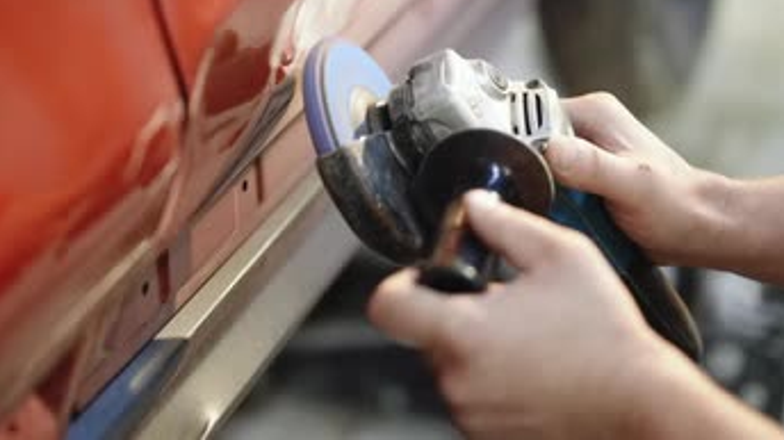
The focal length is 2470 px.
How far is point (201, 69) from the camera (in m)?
1.533
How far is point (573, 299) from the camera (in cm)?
131.6
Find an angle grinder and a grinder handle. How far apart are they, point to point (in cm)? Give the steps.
Angle grinder: pixel (450, 158), depth ≈ 142.3 cm
Grinder handle: pixel (456, 256), depth ≈ 132.5 cm
Gap across the image ≈ 4.9 cm
Depth gap = 142.3 - 132.5 = 9.8 cm
Straight-line distance = sqrt(gap across the image^2 + depth gap^2) = sqrt(4.9^2 + 9.8^2) = 11.0 cm
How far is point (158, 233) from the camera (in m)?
1.506
